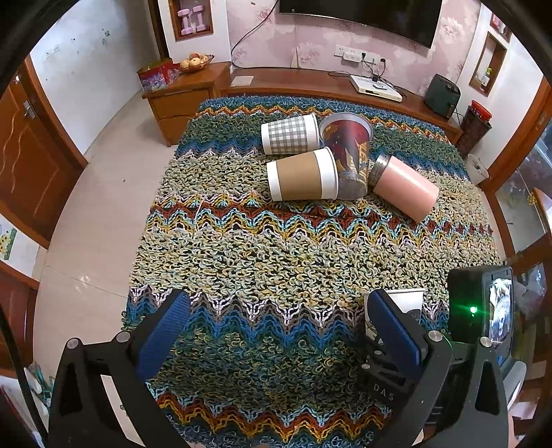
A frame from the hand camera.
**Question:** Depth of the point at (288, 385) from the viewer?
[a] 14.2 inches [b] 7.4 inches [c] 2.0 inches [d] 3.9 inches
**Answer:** [b]

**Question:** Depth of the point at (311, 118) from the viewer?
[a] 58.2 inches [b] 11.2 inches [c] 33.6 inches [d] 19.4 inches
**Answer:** [b]

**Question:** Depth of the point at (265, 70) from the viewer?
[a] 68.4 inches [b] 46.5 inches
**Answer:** [b]

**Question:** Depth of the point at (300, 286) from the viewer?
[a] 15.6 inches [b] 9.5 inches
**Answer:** [b]

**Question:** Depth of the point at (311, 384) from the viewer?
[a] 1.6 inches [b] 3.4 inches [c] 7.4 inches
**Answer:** [c]

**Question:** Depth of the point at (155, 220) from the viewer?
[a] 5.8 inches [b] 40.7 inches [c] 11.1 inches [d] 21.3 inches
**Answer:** [c]

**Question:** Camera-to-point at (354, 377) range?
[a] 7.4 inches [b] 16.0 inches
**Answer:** [a]

